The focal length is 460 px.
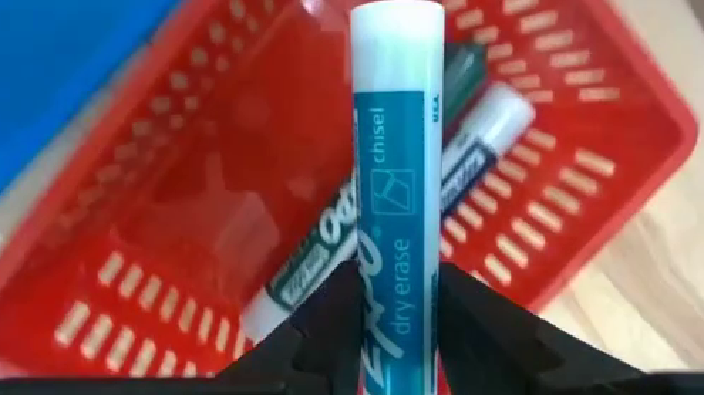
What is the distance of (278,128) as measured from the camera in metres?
0.15

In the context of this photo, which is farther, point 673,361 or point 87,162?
point 673,361

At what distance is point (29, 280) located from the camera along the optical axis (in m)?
0.11

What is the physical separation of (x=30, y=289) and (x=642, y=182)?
0.16m

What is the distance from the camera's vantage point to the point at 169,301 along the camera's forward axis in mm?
151

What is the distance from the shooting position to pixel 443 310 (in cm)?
9.2

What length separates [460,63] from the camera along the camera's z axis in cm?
14.3

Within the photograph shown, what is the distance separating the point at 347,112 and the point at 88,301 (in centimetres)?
9.6

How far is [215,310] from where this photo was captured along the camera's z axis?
0.529 feet

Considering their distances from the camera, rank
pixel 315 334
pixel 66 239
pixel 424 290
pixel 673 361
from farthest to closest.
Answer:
pixel 673 361, pixel 66 239, pixel 424 290, pixel 315 334

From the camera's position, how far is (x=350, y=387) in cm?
7.8

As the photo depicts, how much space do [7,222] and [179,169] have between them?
0.06 meters

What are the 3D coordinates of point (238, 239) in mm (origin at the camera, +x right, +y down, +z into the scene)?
(-40, 15, 161)

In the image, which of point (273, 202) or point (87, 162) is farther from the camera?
point (273, 202)

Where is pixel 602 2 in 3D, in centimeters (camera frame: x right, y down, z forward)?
(5.6, -4.4, 10.2)

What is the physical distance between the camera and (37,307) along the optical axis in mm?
115

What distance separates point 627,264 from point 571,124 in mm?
91

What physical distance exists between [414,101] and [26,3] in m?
0.12

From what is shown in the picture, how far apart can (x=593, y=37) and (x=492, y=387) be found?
87 millimetres

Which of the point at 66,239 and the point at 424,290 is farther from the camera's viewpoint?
the point at 66,239

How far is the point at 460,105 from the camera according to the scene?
14.8 cm

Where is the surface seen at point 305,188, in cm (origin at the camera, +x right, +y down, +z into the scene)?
(-1.6, -0.3, 15.9)

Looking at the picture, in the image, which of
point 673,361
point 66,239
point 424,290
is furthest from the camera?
point 673,361
